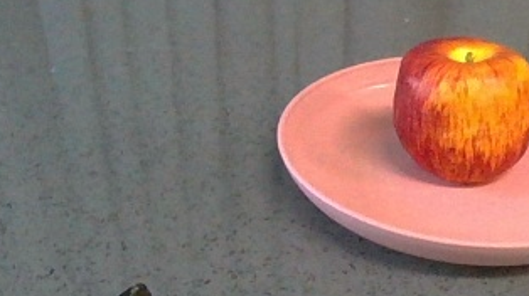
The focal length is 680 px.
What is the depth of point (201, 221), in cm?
32.0
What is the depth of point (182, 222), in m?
0.32
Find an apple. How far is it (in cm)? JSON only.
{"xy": [464, 100], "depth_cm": 30.7}
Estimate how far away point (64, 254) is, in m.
0.30
